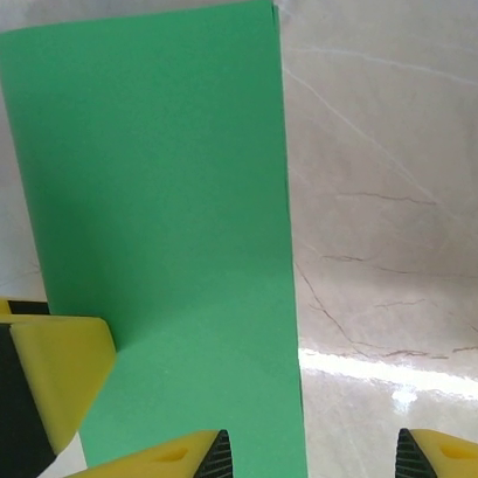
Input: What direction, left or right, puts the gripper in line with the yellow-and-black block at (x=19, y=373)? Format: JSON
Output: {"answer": "left"}
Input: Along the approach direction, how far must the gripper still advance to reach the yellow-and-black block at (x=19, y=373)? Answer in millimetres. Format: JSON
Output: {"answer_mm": 20}
